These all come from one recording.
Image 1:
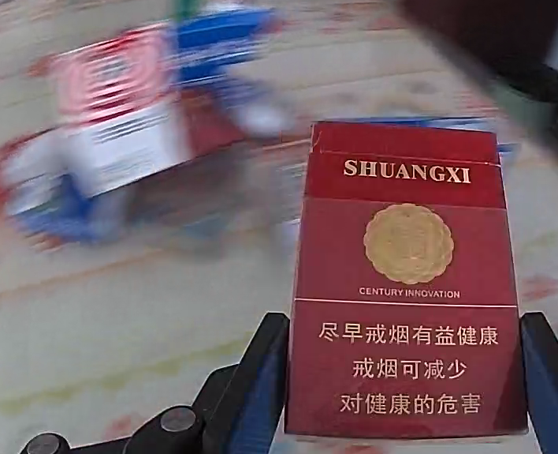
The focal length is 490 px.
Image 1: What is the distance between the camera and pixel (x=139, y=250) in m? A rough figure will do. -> 0.29 m
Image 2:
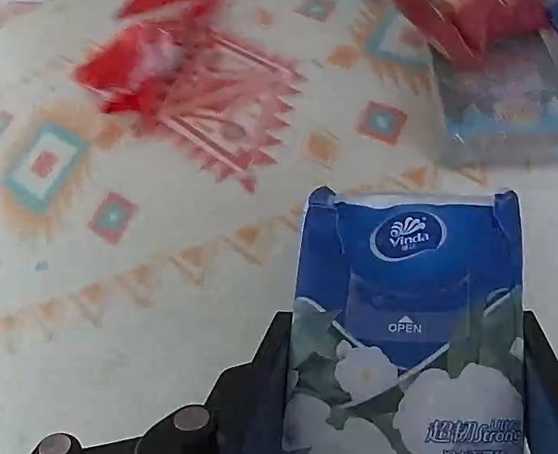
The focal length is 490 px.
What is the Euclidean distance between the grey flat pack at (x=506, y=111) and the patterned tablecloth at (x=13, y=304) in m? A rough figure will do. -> 0.21 m
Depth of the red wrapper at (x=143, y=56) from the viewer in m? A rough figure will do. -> 0.20 m
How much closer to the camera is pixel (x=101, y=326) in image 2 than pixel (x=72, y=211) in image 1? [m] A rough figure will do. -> 0.12 m
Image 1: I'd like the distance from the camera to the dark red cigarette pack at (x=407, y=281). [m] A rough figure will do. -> 0.11 m
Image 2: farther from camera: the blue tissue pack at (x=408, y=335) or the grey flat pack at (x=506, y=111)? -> the grey flat pack
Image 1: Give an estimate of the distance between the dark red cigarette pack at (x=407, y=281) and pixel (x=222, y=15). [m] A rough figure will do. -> 0.25 m
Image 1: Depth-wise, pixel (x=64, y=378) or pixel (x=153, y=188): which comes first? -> pixel (x=64, y=378)
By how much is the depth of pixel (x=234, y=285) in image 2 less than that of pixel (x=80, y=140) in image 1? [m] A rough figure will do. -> 0.06 m
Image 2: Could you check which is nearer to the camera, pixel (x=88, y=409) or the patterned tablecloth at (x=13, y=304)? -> pixel (x=88, y=409)
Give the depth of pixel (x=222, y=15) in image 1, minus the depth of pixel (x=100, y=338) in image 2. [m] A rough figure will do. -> 0.13 m
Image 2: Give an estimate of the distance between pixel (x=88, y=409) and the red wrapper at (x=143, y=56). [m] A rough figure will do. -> 0.14 m
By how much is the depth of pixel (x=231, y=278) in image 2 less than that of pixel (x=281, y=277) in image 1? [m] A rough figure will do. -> 0.11 m
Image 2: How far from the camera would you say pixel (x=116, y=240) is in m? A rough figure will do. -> 0.18 m
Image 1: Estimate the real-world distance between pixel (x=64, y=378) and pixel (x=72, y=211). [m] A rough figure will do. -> 0.10 m
